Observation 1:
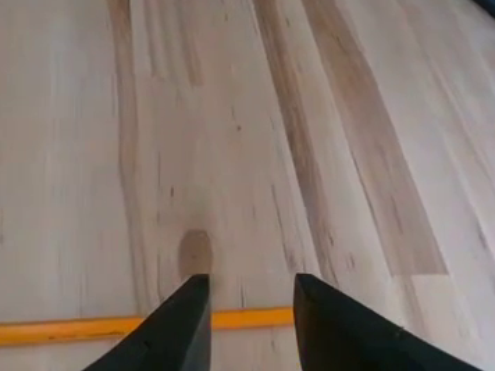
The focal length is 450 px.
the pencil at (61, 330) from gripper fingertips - 0.093 m
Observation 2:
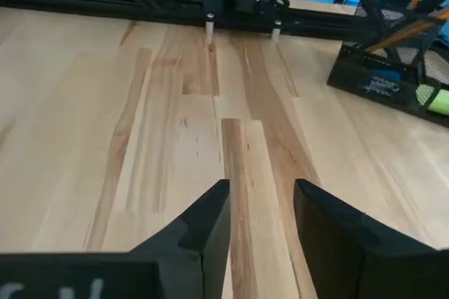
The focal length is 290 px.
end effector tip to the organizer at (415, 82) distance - 0.345 m
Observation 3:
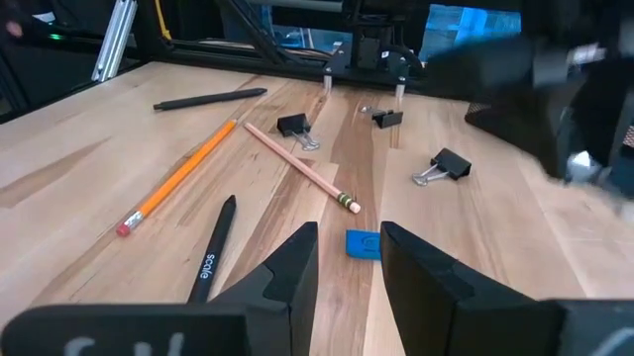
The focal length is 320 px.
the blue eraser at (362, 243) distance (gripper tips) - 0.114 m
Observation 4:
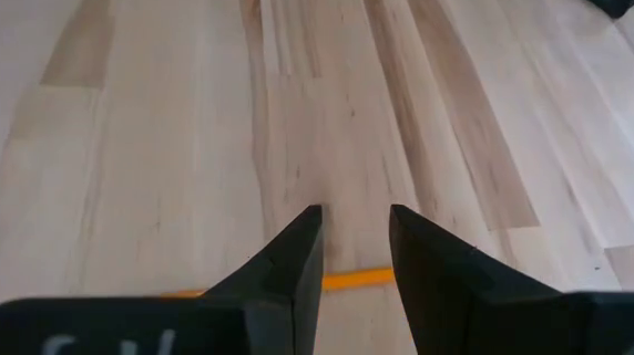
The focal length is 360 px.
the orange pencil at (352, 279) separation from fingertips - 0.089 m
